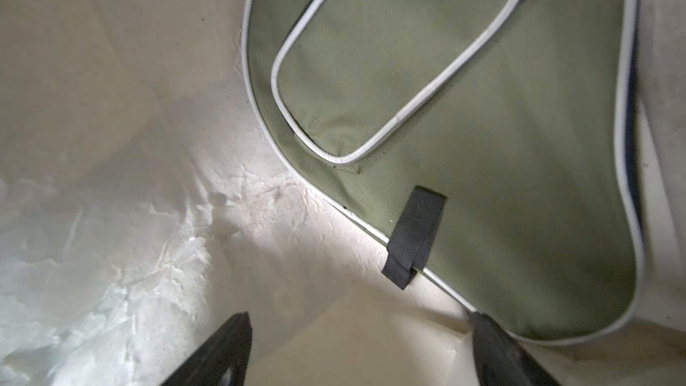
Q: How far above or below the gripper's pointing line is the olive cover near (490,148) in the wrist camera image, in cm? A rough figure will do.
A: 3 centimeters up
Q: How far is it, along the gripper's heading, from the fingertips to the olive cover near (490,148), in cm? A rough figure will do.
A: Approximately 9 centimeters
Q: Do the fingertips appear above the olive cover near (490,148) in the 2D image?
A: No
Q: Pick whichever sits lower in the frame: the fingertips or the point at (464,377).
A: The point at (464,377)
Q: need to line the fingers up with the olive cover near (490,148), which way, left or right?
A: Right
